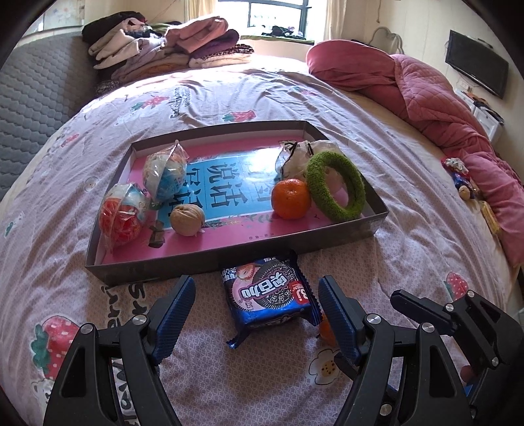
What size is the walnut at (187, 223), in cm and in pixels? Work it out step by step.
Physical size ~ 3.0 cm
Opposite edges: (187, 203), (187, 236)
Apparent size = 236 - 203 = 33 px
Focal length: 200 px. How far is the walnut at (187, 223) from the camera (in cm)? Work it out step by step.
Depth = focal length * physical size / apparent size = 200 * 3.0 / 33 = 18.2 cm
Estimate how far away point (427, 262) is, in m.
0.173
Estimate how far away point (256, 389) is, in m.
0.112
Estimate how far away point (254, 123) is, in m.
0.303
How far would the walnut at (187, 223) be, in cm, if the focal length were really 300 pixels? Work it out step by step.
Depth = focal length * physical size / apparent size = 300 * 3.0 / 33 = 27.3 cm
